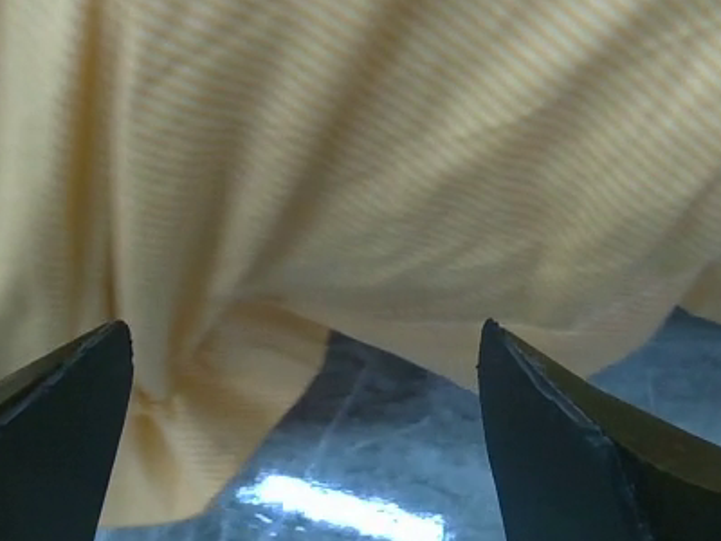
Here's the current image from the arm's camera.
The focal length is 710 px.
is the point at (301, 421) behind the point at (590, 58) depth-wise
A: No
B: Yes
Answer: B: Yes
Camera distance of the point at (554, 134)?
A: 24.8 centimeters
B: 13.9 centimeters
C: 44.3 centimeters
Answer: B: 13.9 centimeters
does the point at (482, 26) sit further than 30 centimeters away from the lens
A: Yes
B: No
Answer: B: No
